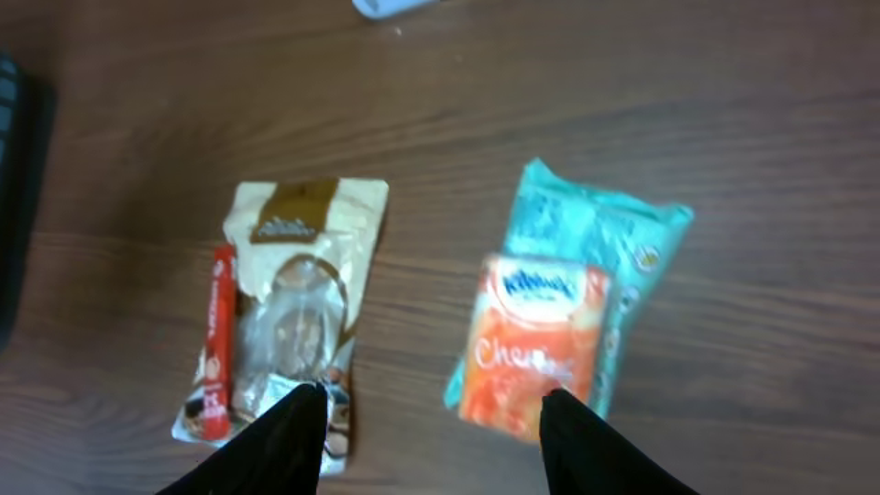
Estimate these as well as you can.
| side offset from the fingertips to the teal bag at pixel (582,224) | 65 millimeters to the right. |
| the orange box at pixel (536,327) distance (gripper tips) | 96 millimeters. |
| the teal bag ahead of fingertips along the approach axis | 115 millimeters. |
